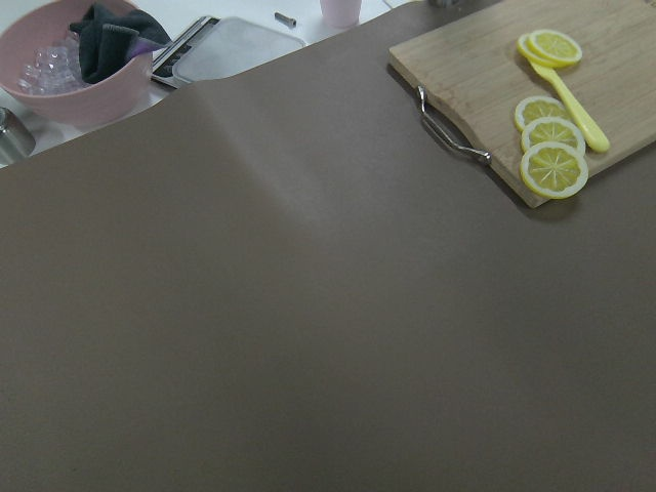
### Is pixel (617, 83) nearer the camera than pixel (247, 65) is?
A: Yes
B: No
A

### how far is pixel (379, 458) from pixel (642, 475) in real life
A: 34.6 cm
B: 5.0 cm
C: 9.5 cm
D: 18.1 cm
D

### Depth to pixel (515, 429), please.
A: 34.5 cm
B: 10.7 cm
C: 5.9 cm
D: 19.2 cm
A

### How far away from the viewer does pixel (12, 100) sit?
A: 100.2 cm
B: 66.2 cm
B

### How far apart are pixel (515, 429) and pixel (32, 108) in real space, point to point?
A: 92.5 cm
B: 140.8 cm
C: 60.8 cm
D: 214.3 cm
C

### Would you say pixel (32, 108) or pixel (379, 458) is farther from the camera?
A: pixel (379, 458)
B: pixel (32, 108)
B

